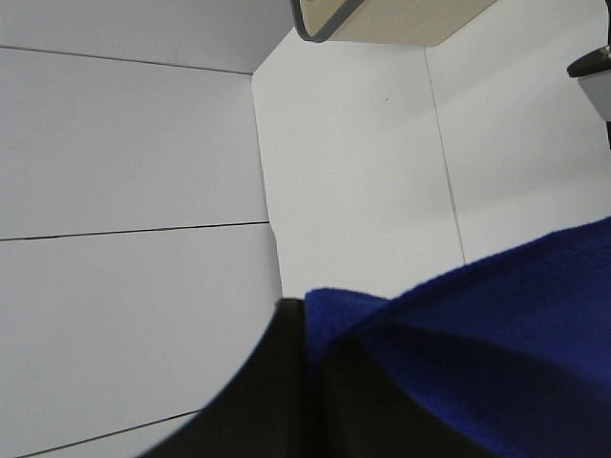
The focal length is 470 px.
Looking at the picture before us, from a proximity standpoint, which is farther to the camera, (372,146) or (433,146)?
(372,146)

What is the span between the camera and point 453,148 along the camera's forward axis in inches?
26.60

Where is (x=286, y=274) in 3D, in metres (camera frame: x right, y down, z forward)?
(-0.041, 0.160, 1.141)

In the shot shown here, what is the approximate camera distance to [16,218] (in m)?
0.915

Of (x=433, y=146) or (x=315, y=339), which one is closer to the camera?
(x=315, y=339)

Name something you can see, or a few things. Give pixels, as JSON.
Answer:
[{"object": "towel", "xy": [477, 344]}]

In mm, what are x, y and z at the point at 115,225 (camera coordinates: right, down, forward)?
(-401, 37, 1006)

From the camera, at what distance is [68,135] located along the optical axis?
3.249 ft

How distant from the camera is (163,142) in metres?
1.097

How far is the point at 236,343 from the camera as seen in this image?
3.621 feet

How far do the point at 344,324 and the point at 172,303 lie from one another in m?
1.007

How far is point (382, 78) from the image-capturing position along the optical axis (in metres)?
0.803

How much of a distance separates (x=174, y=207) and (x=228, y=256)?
172 millimetres

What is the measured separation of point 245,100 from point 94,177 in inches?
16.99

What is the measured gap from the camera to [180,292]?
3.462 ft

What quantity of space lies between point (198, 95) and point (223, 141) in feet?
0.415

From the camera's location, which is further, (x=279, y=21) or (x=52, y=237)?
(x=279, y=21)

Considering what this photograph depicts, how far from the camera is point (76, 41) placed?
3.383 ft
